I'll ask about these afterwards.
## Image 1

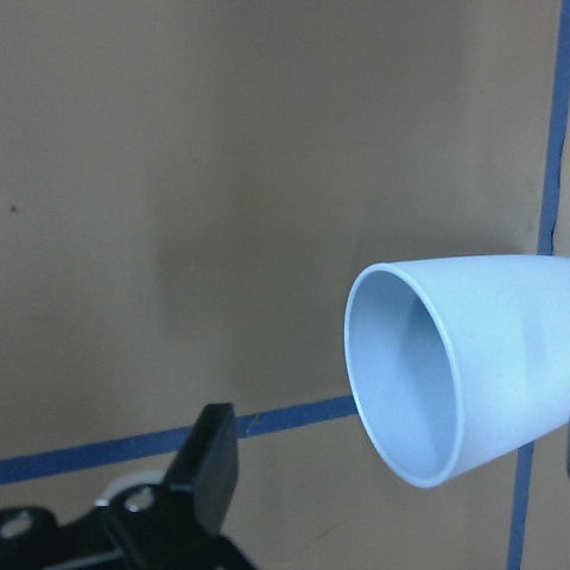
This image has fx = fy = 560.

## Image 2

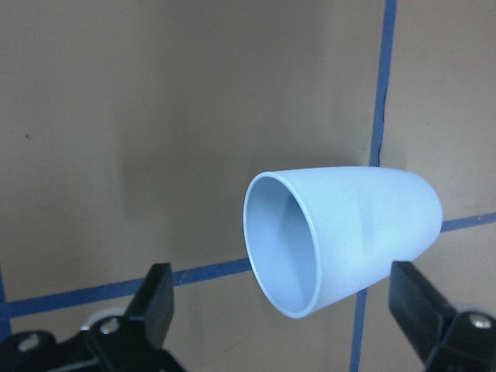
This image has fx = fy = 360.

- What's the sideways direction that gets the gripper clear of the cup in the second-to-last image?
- Left
